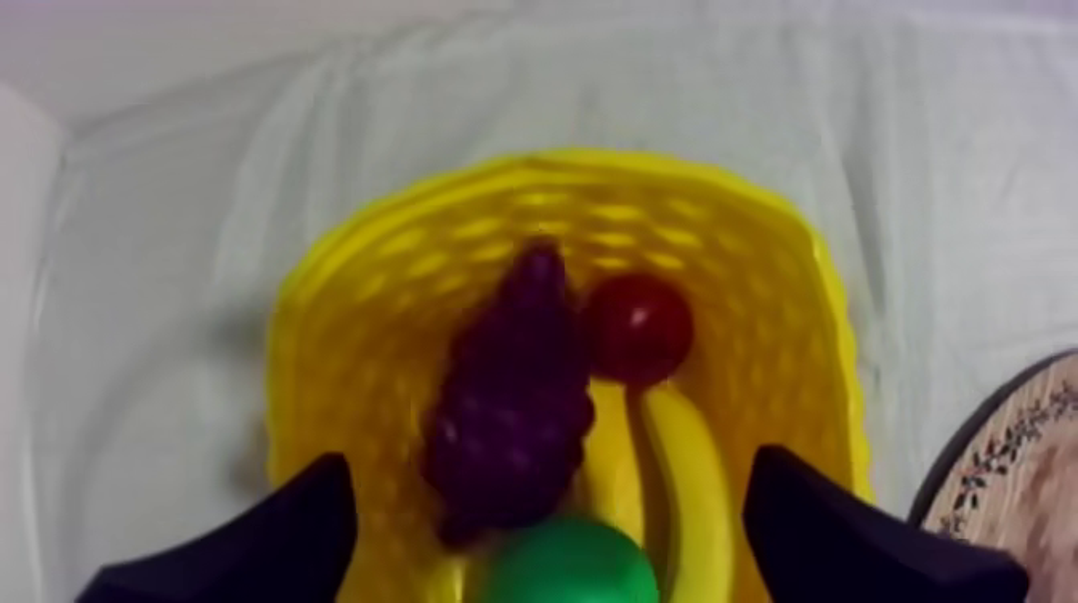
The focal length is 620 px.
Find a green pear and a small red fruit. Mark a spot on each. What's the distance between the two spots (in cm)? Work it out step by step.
Green pear: at (570, 566), depth ≈ 23.0 cm
Small red fruit: at (639, 326), depth ≈ 26.6 cm
Gap in the image plane ≈ 9.9 cm
Depth gap = 26.6 − 23.0 = 3.6 cm
Distance = √(gap in the image plane² + depth gap²) = √(9.9² + 3.6²) = 10.5 cm
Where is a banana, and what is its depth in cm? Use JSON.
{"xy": [688, 483], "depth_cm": 25.7}
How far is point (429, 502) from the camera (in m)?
0.274
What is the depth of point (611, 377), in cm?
28.0
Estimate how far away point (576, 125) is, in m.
0.326
